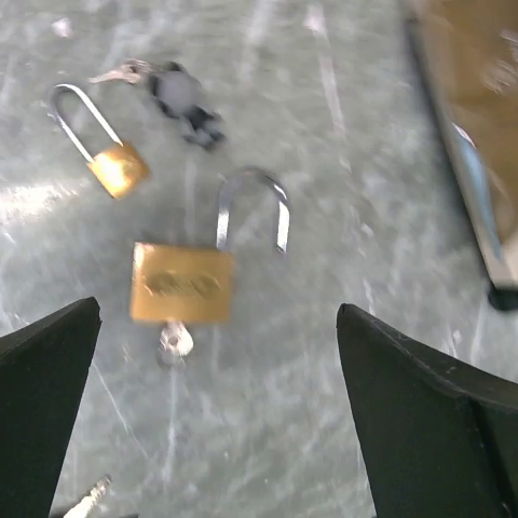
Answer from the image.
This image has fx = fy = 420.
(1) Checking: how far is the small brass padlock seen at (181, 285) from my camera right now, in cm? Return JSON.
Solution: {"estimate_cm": 28.0}
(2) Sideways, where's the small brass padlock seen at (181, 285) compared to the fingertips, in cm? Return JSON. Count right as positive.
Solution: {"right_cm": -3.0}
